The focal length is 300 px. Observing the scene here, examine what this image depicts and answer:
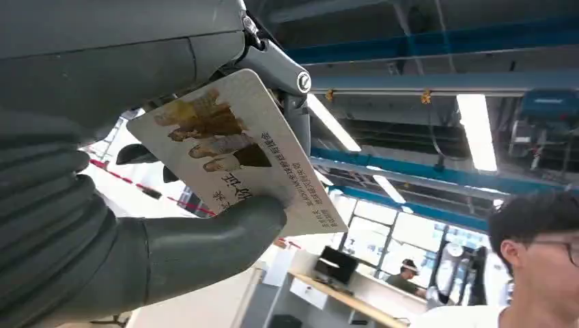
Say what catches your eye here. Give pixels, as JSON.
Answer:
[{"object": "white printed card", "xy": [239, 157]}]

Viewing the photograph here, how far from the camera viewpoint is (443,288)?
4.820ft

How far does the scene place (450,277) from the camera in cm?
146.8
